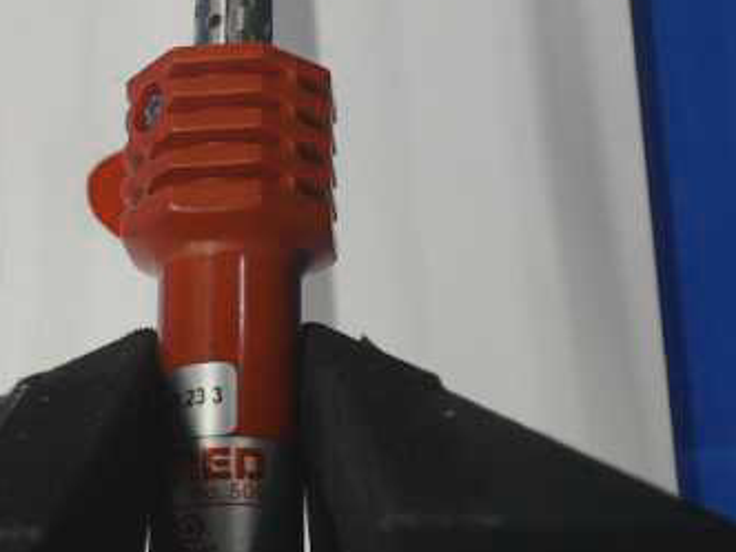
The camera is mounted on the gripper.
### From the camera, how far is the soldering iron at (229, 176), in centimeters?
Approximately 15.3 centimeters

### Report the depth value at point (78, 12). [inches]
Approximately 11.2 inches

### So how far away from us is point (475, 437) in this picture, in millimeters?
Approximately 107 millimeters

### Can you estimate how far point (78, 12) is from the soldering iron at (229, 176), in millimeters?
Approximately 145 millimeters

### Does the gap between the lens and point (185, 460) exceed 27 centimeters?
No

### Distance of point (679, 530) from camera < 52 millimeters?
No

